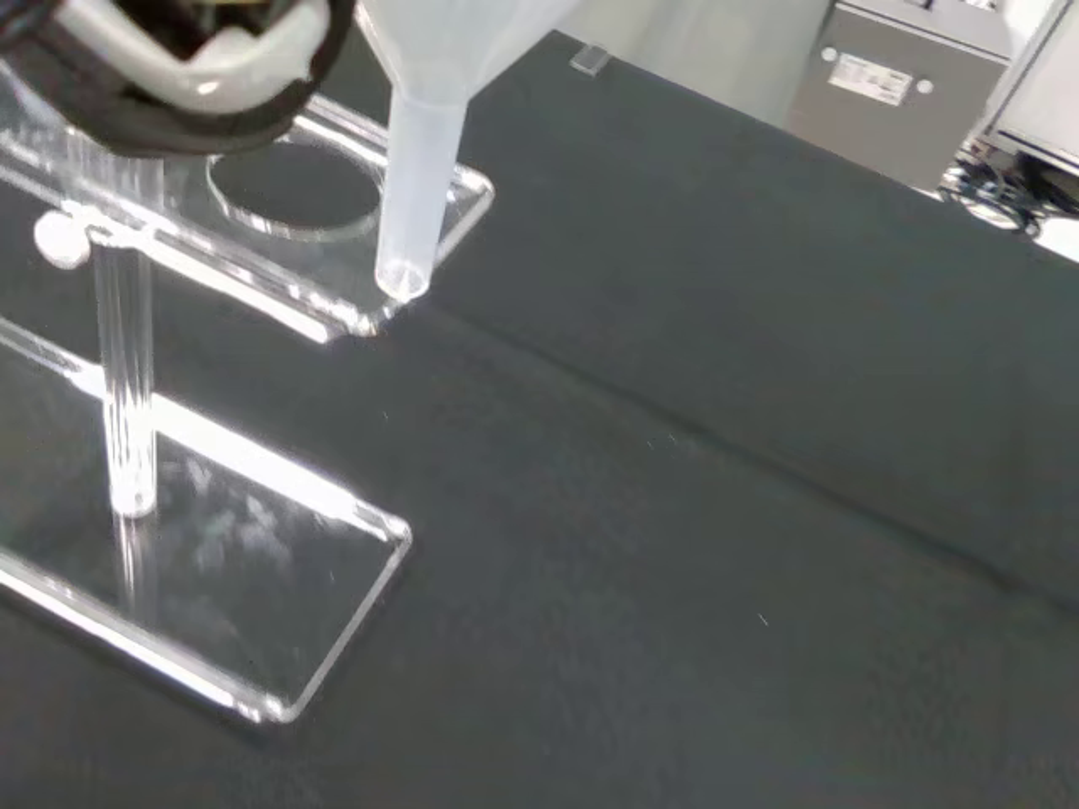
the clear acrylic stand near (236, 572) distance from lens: 16 inches
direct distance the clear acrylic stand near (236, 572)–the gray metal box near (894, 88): 74 inches
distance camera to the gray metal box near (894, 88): 77 inches
